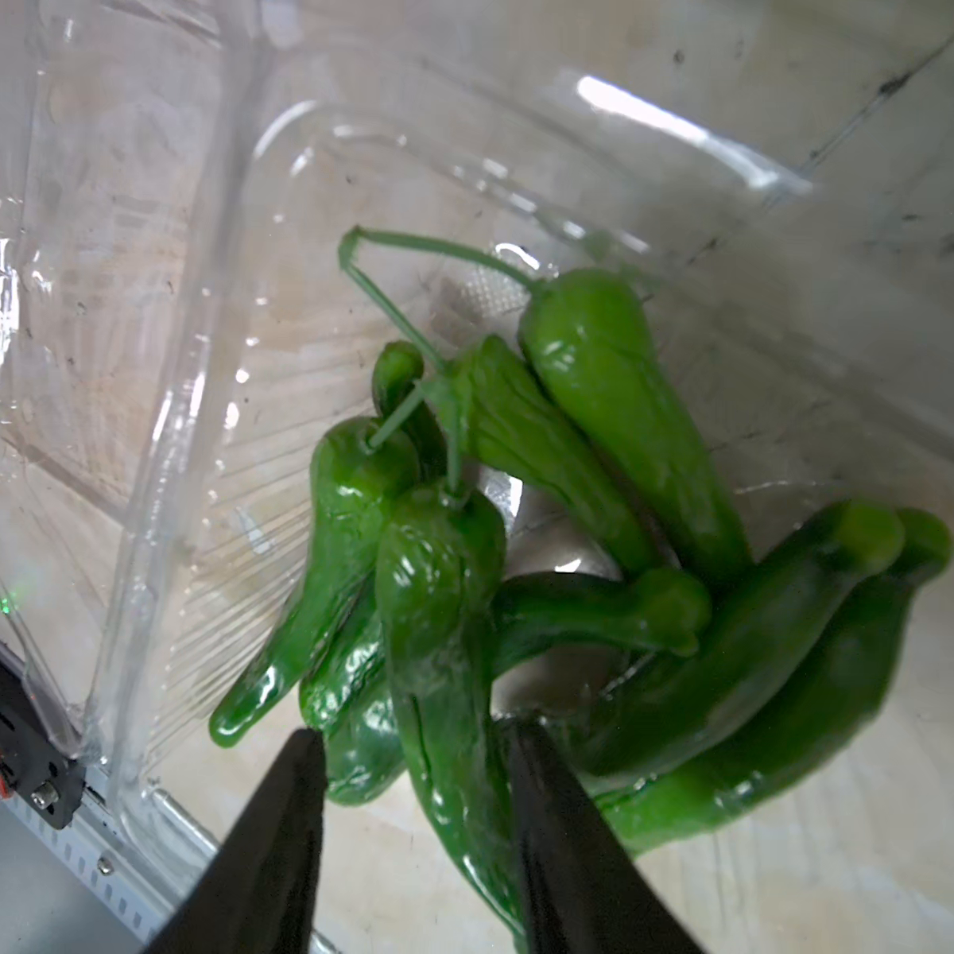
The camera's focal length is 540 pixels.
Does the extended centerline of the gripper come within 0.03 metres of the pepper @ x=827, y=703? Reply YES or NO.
NO
